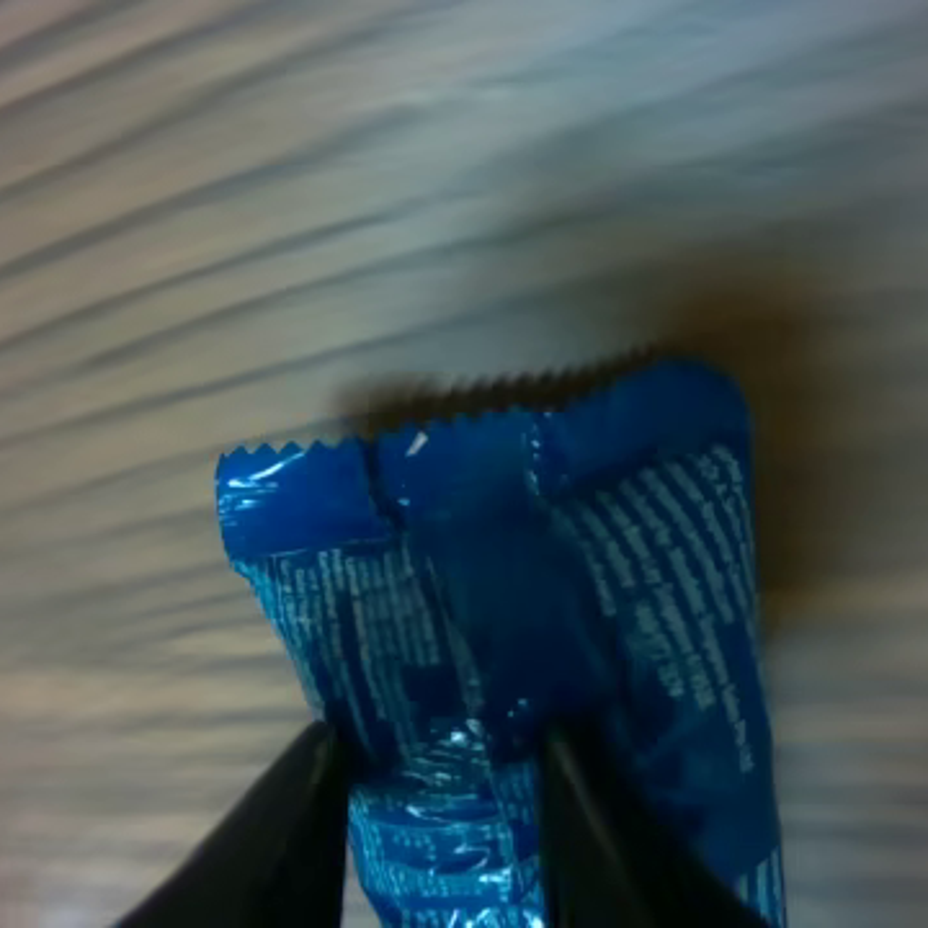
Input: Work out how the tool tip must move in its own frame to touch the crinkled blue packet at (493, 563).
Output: Right by 6 mm, then up by 23 mm, then forward by 7 mm
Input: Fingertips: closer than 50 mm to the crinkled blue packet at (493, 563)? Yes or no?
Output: Yes
